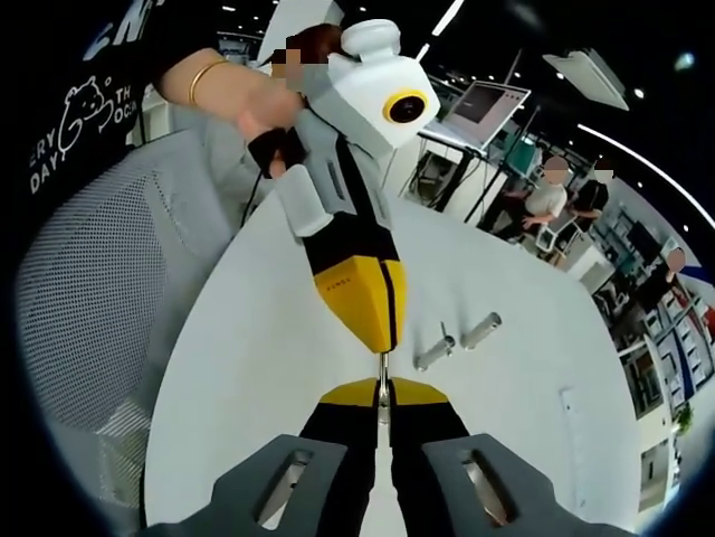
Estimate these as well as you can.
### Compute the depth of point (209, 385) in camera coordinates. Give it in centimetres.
Looks like 16.2 cm.

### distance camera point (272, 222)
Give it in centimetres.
I'd say 33.6 cm.

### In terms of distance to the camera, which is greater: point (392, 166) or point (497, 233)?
I'd go with point (497, 233).

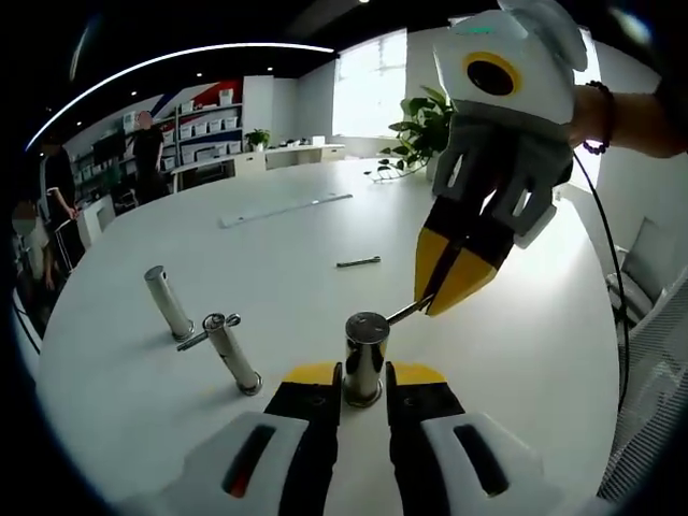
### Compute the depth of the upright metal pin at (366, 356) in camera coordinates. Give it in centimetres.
Looks like 9.4 cm.

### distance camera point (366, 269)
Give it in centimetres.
I'd say 25.5 cm.

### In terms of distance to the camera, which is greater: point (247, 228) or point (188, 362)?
I'd go with point (247, 228).

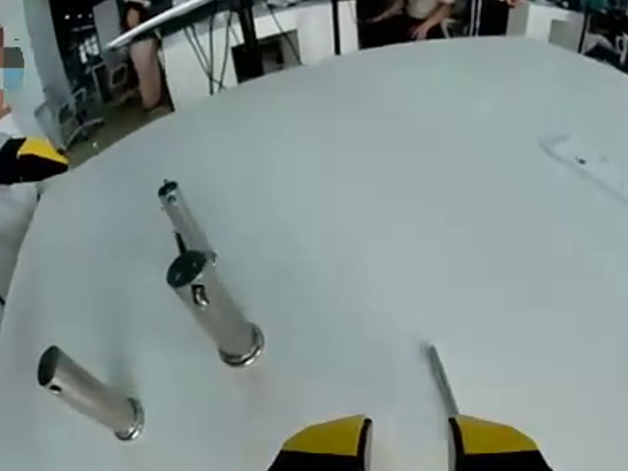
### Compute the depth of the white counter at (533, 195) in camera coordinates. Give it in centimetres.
Looks like 22.2 cm.

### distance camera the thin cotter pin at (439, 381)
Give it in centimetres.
I'd say 14.1 cm.

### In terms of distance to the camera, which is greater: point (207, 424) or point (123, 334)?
I'd go with point (123, 334).

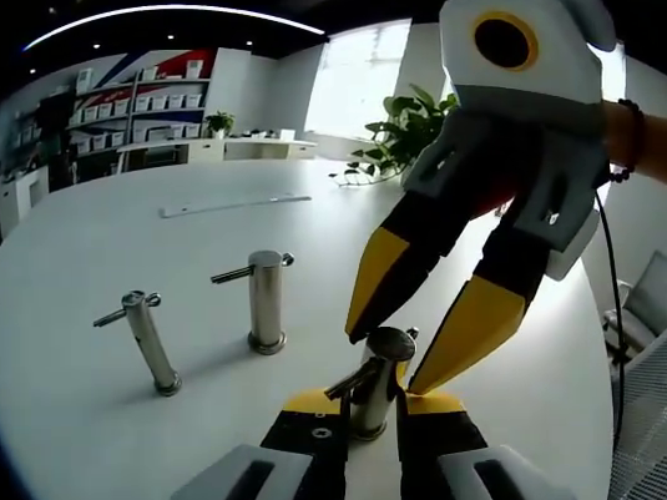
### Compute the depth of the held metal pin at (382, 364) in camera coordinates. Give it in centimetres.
Looks like 9.1 cm.

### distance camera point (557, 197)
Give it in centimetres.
I'd say 7.1 cm.

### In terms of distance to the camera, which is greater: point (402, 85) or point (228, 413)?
I'd go with point (402, 85).

